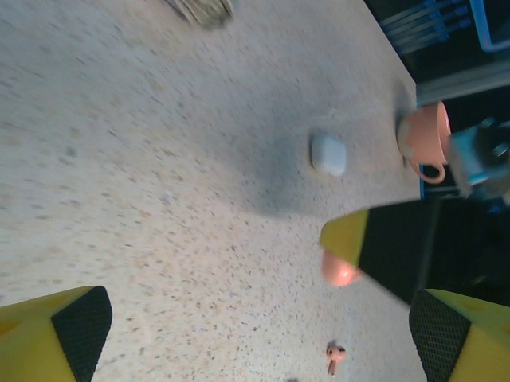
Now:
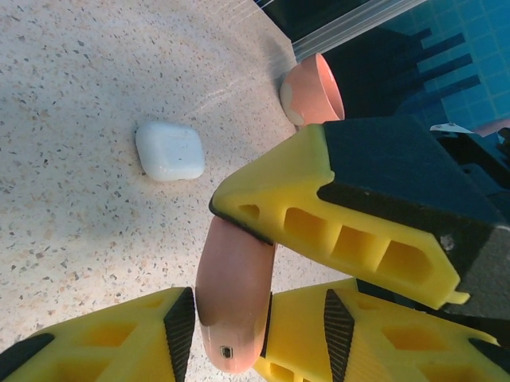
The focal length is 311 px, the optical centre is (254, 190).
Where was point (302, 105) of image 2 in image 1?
[415, 141]
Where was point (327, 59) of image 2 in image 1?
[446, 106]
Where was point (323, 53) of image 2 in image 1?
[444, 100]
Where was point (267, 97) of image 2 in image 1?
[387, 129]
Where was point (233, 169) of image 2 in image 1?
[355, 178]
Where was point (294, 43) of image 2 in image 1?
[418, 85]
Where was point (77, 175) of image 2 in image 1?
[285, 157]
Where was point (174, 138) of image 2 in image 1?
[334, 148]
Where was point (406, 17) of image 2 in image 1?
out of view
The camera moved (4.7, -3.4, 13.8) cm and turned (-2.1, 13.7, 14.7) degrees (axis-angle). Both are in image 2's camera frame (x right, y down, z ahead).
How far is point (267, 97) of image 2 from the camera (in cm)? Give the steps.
In image 1: (387, 129)
Lens distortion: small
With the camera's turn undone = (387, 129) rotated by (2.1, -13.7, -14.7) degrees = (288, 100)
Shift in x = 288 - 267 = 21 px
Pixels from centre = 288 - 254 = 34 px
Depth = (focal length * move right - pixels from centre * move ahead) / shift = (311 * 4.7 - 34 * 13.8) / 21 = (1461.7 - 469.2) / 21 = 992.5 / 21 = 47.3 cm
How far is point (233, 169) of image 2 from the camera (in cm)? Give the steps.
In image 1: (355, 178)
Lens distortion: small
With the camera's turn undone = (355, 178) rotated by (2.1, -13.7, -14.7) degrees = (271, 152)
Shift in x = 271 - 233 = 38 px
Pixels from centre = 271 - 254 = 17 px
Depth = (focal length * move right - pixels from centre * move ahead) / shift = (311 * 4.7 - 17 * 13.8) / 38 = (1461.7 - 234.6) / 38 = 1227.1 / 38 = 32.3 cm
